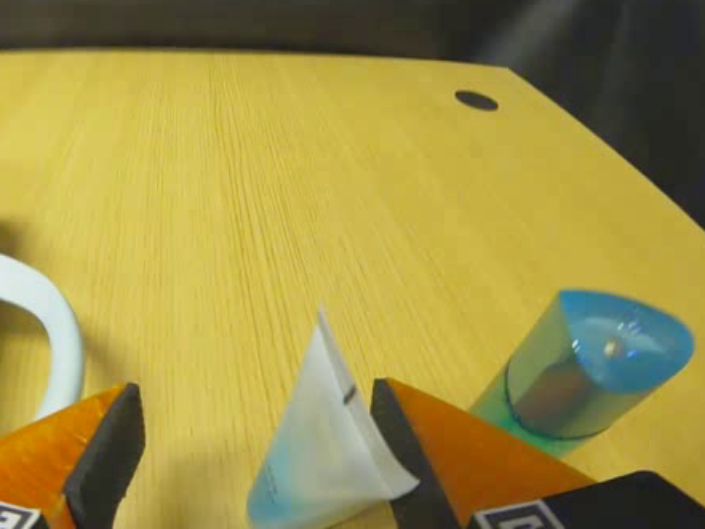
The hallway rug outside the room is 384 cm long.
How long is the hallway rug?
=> The hallway rug is 384 cm long.
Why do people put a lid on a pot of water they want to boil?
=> A lid traps heat and steam, so the water boils sooner.
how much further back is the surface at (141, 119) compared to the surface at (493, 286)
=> 7.9 centimeters
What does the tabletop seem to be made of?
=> It seems to be made of light wood or a wood-look laminate.
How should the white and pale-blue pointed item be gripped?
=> Close the fingers on it gently, as it looks thin and could crease or bend.
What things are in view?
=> There is a yellowish wood-grain table with a dark hole, a shiny blue-green cylinder-like object, a white and pale-blue pointed item, a curved white handle-like piece, and orange and black gripper fingers.
